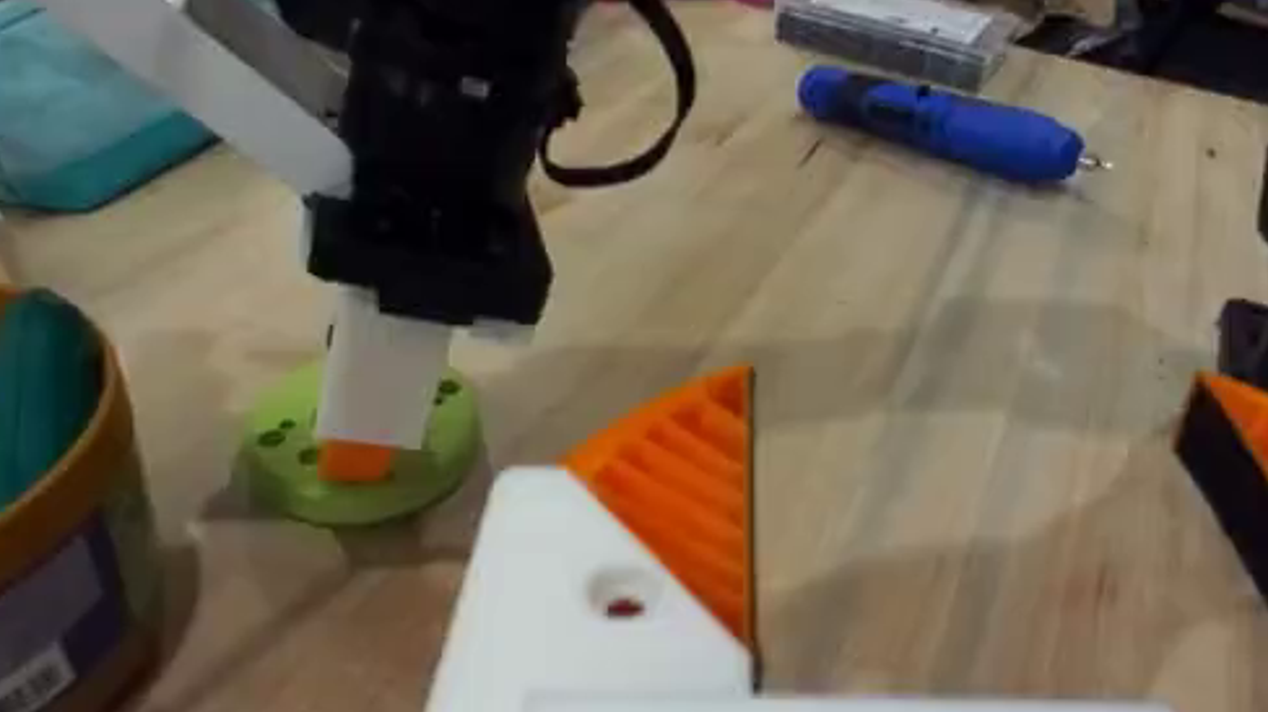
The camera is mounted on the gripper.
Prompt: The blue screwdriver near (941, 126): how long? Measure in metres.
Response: Roughly 0.209m at its longest.

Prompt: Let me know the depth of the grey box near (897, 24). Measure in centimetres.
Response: It's roughly 79.8cm from the lens.

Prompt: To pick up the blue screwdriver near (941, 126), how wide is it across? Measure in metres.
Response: The blue screwdriver near (941, 126): about 0.045m.

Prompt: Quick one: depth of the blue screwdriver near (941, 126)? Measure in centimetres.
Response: Looks like 65.9cm.

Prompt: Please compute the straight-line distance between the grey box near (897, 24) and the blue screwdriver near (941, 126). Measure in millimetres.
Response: I get 184mm.

